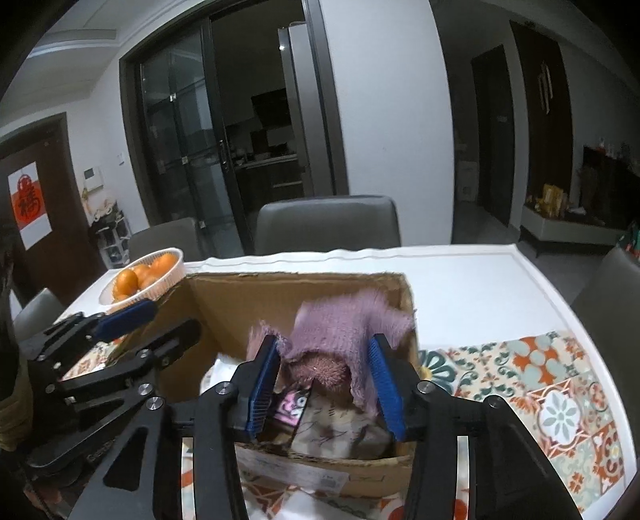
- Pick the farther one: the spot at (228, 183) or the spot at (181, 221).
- the spot at (228, 183)
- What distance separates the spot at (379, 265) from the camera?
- 0.49 m
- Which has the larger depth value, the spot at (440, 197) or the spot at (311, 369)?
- the spot at (440, 197)
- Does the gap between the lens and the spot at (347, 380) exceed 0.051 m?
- yes
